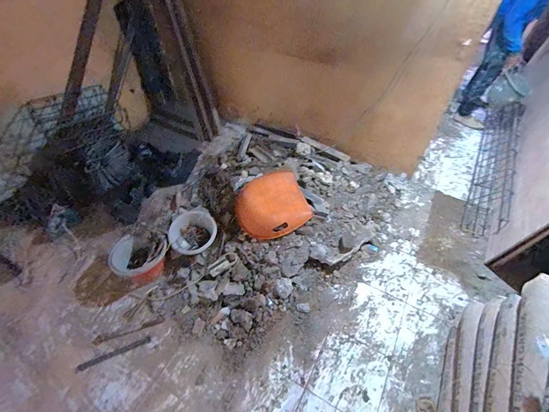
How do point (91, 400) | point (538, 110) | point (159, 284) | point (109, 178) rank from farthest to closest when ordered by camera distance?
point (538, 110), point (109, 178), point (159, 284), point (91, 400)

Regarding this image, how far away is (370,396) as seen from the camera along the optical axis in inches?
48.81

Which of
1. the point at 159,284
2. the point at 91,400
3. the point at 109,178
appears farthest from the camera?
the point at 109,178

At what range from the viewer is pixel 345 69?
210.3cm

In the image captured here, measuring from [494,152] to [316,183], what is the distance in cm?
155.2

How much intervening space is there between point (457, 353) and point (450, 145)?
1.79m

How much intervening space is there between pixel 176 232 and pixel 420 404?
1.45 m

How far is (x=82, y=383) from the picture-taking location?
1.27 meters

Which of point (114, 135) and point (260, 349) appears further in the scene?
point (114, 135)

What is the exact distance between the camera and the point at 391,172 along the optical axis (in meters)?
2.11

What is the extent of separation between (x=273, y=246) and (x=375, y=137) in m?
1.13

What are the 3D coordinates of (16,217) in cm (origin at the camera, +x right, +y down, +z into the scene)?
(-162.8, 7.2, 175.9)

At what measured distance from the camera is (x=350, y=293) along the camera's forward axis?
5.064ft

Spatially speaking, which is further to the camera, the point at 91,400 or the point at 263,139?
the point at 263,139

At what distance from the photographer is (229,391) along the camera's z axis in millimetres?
1257

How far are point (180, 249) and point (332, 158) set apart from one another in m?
1.26

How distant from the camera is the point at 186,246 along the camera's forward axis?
1.65 meters

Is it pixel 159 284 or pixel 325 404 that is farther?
pixel 159 284

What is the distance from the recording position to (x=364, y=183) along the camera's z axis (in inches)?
78.43

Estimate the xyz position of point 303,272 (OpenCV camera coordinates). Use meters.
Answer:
(0.161, 0.366, 1.559)

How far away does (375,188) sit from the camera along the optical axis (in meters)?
1.98

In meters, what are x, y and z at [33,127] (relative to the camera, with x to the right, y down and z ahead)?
(-1.625, -0.532, 1.885)

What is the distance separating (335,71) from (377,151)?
710 mm
